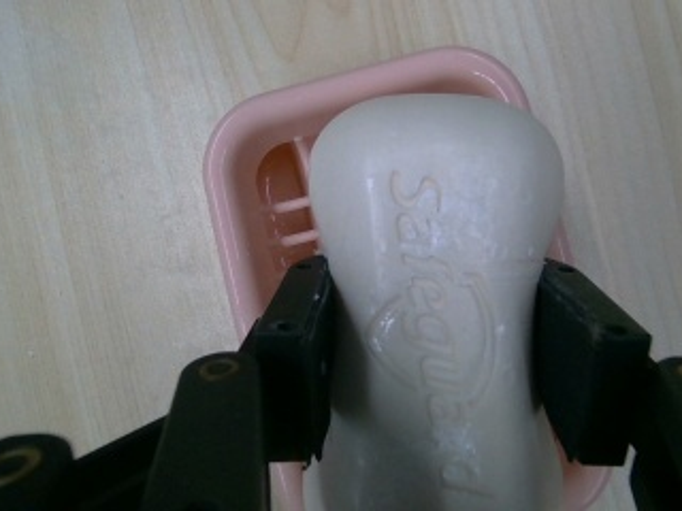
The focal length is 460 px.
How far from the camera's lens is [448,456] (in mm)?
64

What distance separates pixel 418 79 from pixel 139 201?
0.10 m

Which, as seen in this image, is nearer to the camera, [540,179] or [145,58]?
[540,179]

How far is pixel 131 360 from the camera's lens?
0.16 m

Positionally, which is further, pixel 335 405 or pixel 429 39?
pixel 429 39

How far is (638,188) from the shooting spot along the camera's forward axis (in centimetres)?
13.4

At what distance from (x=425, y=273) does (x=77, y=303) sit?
0.14 meters

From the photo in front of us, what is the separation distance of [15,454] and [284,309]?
0.120ft

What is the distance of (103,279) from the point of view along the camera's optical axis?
15.8 cm

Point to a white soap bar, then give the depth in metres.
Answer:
[444, 277], 0.065 metres

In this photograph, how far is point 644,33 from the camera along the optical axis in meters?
0.14

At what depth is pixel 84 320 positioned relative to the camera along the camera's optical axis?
0.519 feet

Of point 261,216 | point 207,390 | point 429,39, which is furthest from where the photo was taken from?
point 429,39

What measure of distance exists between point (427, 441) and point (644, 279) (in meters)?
0.11

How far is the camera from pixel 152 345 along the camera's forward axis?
0.15 m

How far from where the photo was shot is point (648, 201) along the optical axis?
0.13m

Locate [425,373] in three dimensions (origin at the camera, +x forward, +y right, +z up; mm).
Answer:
(65, 12, -17)

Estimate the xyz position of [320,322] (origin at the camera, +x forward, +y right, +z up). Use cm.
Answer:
(7.2, -0.3, -1.0)
